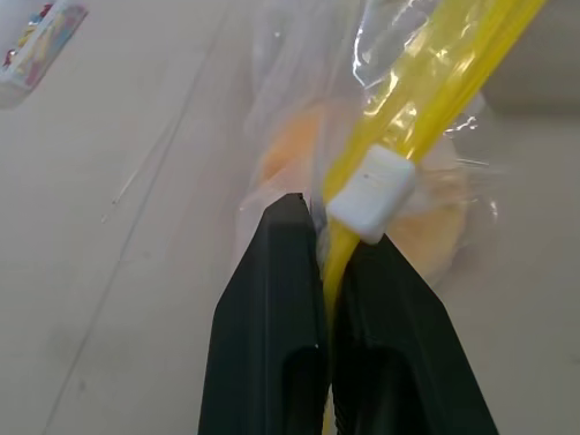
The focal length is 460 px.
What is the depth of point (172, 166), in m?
0.234
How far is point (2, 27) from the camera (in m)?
0.408
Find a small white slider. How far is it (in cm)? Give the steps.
Location: (369, 195)
Edge pixels: (348, 229), (399, 156)
Size in pixels = √((399 − 348)² + (229 − 156)²) = 89 px
Actual size ≈ 1.3 cm
Depth = focal length × actual size ÷ size in pixels = 460 × 1.3 ÷ 89 = 6.7 cm
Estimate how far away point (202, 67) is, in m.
0.260
